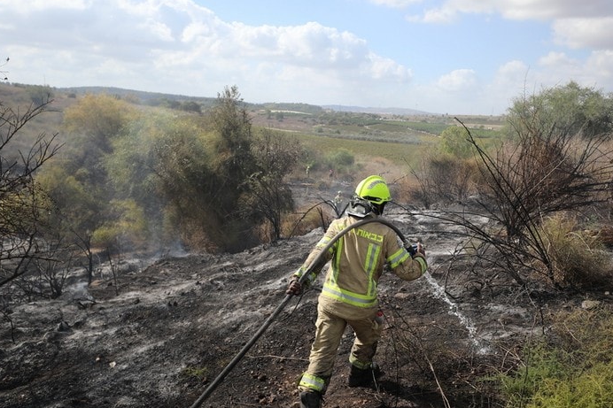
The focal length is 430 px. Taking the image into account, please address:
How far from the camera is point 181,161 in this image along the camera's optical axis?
1525 cm

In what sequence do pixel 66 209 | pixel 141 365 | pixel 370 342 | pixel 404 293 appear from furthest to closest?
1. pixel 66 209
2. pixel 404 293
3. pixel 141 365
4. pixel 370 342

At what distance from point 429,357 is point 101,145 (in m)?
21.1

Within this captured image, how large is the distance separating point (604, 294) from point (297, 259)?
5909 millimetres

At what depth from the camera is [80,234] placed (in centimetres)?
1590

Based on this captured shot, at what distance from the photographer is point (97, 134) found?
2153 cm

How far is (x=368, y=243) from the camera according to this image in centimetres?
359

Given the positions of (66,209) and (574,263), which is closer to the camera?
(574,263)

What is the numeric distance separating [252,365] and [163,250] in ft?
39.8

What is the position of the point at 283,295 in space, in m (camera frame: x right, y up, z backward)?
(-0.37, -1.53, -7.15)

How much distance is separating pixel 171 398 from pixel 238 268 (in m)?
5.60

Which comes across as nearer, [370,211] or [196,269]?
[370,211]

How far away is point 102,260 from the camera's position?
600 inches

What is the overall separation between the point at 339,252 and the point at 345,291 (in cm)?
34

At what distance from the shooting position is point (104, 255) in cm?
1574

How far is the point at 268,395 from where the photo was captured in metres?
4.18

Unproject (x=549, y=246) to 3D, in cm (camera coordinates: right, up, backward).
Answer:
(329, -58, -556)

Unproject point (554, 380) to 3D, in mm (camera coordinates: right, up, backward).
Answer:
(1657, -1180, -2734)

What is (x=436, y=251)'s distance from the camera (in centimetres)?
848

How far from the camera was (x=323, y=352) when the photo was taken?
137 inches

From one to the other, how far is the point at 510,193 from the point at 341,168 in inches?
1122

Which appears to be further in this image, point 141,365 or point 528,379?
point 141,365

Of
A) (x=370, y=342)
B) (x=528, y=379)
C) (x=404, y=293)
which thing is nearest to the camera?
(x=528, y=379)
